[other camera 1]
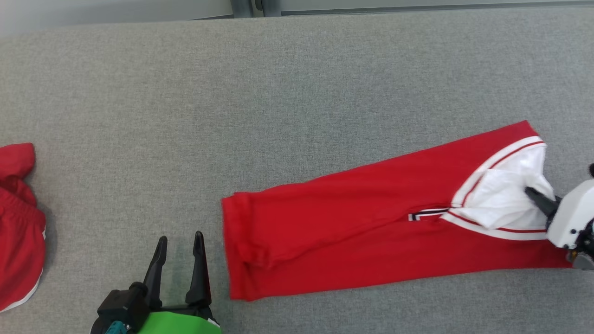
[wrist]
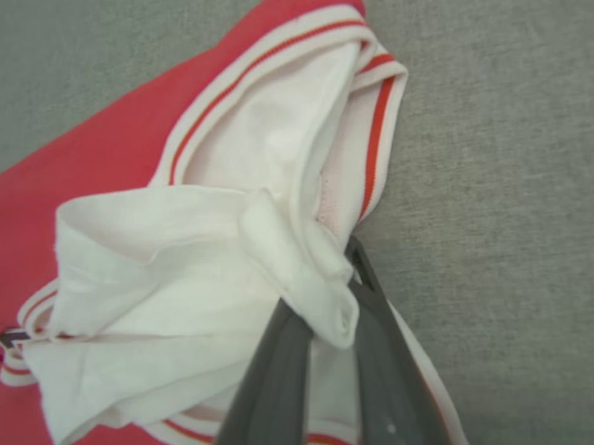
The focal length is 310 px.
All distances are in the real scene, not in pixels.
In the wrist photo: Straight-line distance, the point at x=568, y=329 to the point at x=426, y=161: 6 centimetres.
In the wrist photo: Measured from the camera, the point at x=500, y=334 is 9 centimetres away.
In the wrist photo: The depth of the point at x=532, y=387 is 8 centimetres.
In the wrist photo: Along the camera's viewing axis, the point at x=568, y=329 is 8 centimetres out.
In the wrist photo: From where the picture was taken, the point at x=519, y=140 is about 9 centimetres away.
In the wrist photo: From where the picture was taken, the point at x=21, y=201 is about 14 centimetres away.
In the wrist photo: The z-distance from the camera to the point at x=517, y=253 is 9 centimetres.
